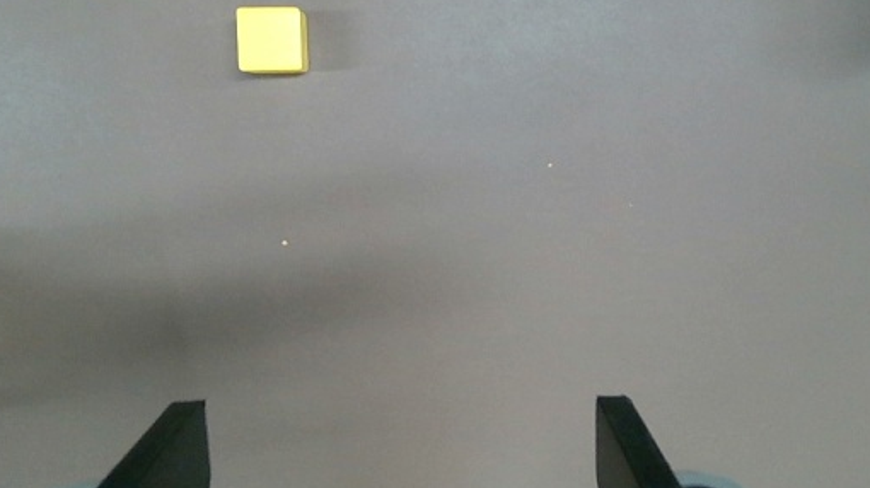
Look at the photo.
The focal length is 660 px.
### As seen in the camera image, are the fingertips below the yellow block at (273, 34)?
Yes.

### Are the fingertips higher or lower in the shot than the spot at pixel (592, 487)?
Higher.

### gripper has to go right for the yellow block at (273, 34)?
No

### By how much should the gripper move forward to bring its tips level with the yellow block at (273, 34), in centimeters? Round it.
37 centimeters.

